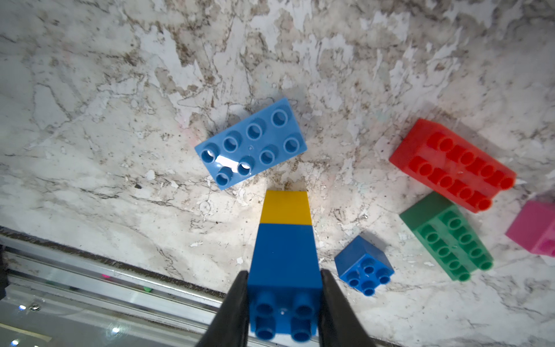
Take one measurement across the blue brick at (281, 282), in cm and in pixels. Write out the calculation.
True size ≈ 3.1 cm
Edge pixels: (247, 281), (322, 284)
Size in the image = √((322 - 247)² + (284 - 281)²) = 75 px
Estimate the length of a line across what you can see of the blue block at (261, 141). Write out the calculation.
True size ≈ 6.2 cm
Edge pixels: (208, 170), (297, 123)
Size in the image = √((297 - 208)² + (170 - 123)²) = 101 px
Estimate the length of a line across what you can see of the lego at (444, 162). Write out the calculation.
True size ≈ 6.7 cm
Edge pixels: (405, 137), (495, 195)
Size in the image = √((495 - 405)² + (195 - 137)²) = 107 px
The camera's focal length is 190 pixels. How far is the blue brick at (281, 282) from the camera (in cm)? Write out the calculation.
Depth = focal length × true size / size in the image = 190 × 3.1 / 75 = 7.9 cm
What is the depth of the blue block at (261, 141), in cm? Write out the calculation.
Depth = focal length × true size / size in the image = 190 × 6.2 / 101 = 11.7 cm
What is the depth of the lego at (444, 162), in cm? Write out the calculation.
Depth = focal length × true size / size in the image = 190 × 6.7 / 107 = 11.9 cm
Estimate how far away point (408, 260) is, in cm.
17.3
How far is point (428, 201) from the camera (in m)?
0.14
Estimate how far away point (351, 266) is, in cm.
15.3
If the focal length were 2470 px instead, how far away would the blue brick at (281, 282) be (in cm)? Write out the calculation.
Depth = focal length × true size / size in the image = 2470 × 3.1 / 75 = 102.1 cm
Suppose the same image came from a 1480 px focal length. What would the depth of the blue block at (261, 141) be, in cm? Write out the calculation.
Depth = focal length × true size / size in the image = 1480 × 6.2 / 101 = 90.9 cm
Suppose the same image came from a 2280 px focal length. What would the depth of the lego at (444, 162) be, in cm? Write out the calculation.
Depth = focal length × true size / size in the image = 2280 × 6.7 / 107 = 142.8 cm
